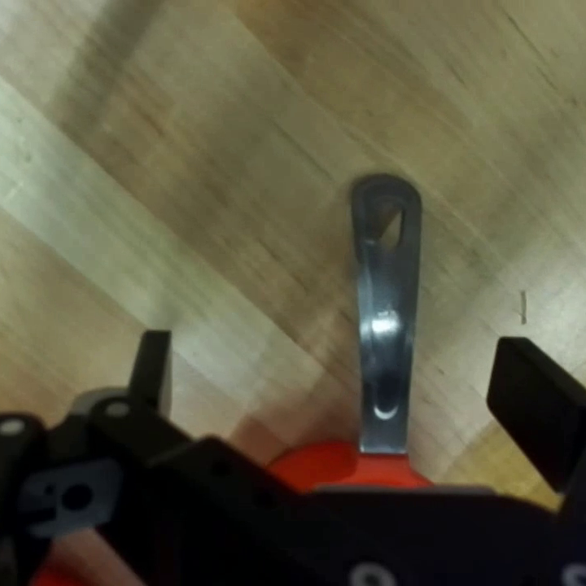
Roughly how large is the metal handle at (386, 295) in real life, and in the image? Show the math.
Real size ≈ 7.7 cm
Edges: (386, 175), (386, 452)
Size in pixels = 452 - 175 = 277 px
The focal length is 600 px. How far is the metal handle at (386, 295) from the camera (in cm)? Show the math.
Depth = focal length · real size / size in pixels = 600 · 7.7 / 277 = 16.7 cm
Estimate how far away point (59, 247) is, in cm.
16.6
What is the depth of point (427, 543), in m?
0.085
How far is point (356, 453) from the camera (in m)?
0.165
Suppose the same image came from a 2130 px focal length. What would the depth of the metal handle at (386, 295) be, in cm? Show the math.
Depth = focal length · real size / size in pixels = 2130 · 7.7 / 277 = 59.2 cm
